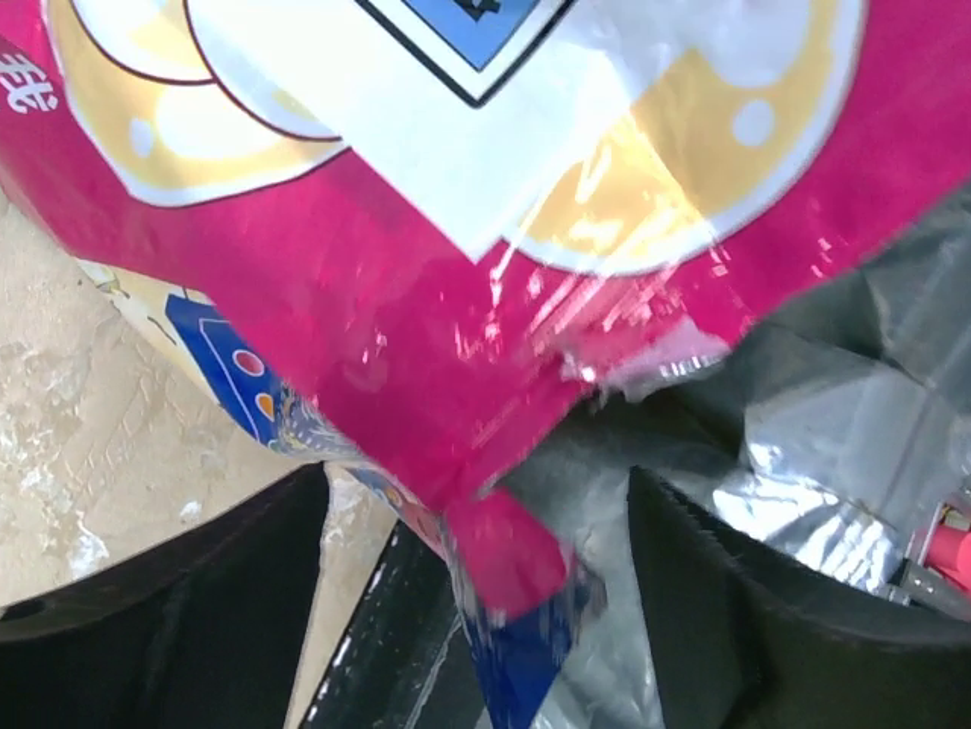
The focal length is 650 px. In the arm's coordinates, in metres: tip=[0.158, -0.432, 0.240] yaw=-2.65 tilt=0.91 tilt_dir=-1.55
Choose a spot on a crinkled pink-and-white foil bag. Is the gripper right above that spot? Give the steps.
Crinkled pink-and-white foil bag: pixel (466, 302)
Going straight down, the gripper lands at: (279, 392)
Error right in the image ≈ -0.027 m, after correcting for the viewing angle (in raw pixels, the point is right of the landing spot)
Error up in the image ≈ 0.037 m
Image right, in the arm's axes = (cos(yaw), sin(yaw)) = (cos(-2.65), sin(-2.65)) = (-0.882, -0.472)
Image up, in the arm's axes = (-sin(yaw), cos(yaw)) = (0.472, -0.882)
Move = error right × image right + error up × image up = -0.027 × (-0.882, -0.472) + 0.037 × (0.472, -0.882) = (0.041, -0.020) m
Goal = tip + move = (0.158, -0.432) + (0.041, -0.020) = (0.199, -0.452) m
Length of the move = √(0.041² + (-0.020)²) = 0.046 m
Lined up (within 0.02 m)? 0.046 ≥ 0.02, so no
